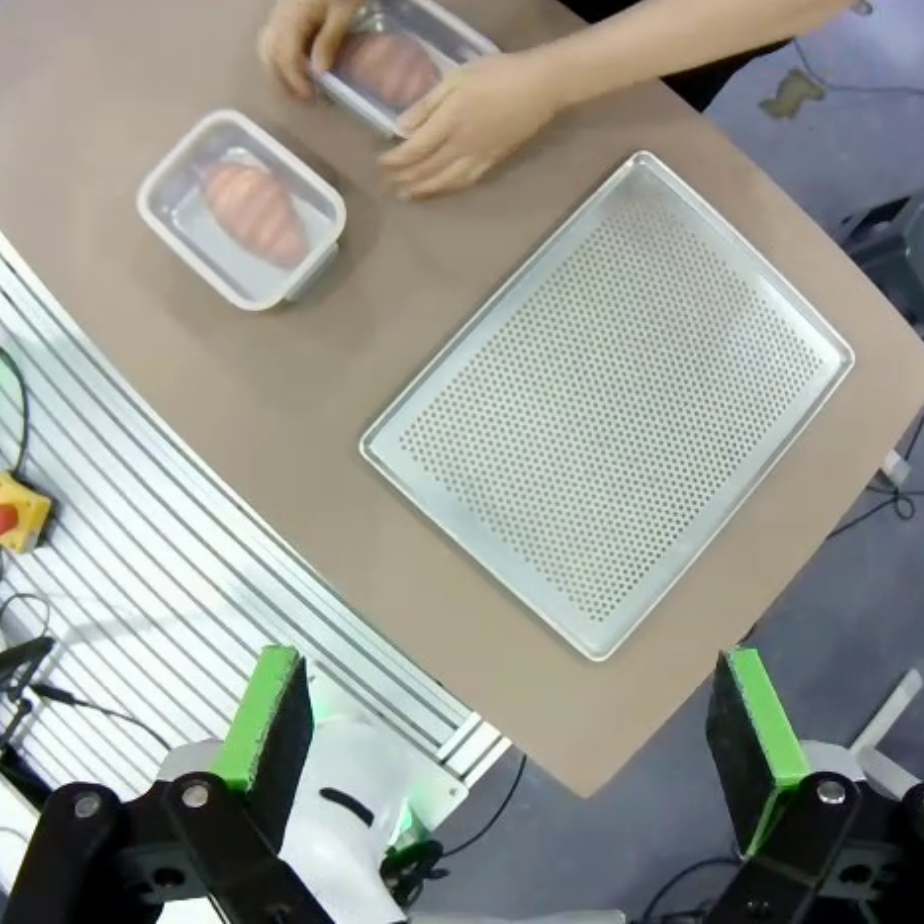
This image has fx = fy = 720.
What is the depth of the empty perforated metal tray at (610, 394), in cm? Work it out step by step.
True size ≈ 30.9 cm
Edges: (495, 295), (735, 513)
Size in the image = √((735 - 495)² + (513 - 295)²) = 324 px
Distance = focal length × true size / size in the image = 720 × 30.9 / 324 = 68.7 cm
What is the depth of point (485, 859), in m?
1.54
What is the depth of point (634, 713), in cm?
66.6
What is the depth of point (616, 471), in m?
0.66
